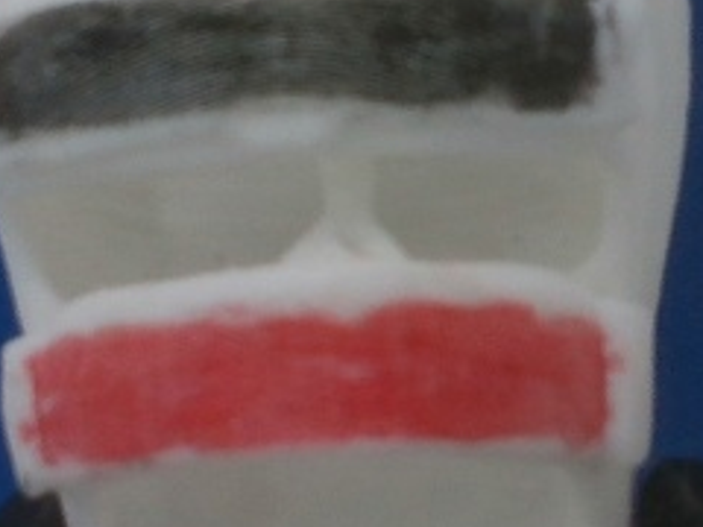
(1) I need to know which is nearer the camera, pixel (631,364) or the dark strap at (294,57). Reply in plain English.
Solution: Depth-wise, of pixel (631,364) and the dark strap at (294,57), the nearer is the dark strap at (294,57).
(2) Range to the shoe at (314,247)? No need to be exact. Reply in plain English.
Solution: In camera coordinates, the shoe at (314,247) has a depth of 0.08 m.
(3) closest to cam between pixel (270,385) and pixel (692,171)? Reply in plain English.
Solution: For pixel (270,385) versus pixel (692,171), closer to the camera is pixel (270,385).
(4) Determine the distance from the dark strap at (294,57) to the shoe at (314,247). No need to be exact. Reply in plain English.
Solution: The shoe at (314,247) lies at a distance from the dark strap at (294,57) of about 0.01 m.
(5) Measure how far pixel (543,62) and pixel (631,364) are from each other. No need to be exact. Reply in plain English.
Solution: Between pixel (543,62) and pixel (631,364), the distance is 0.09 m.
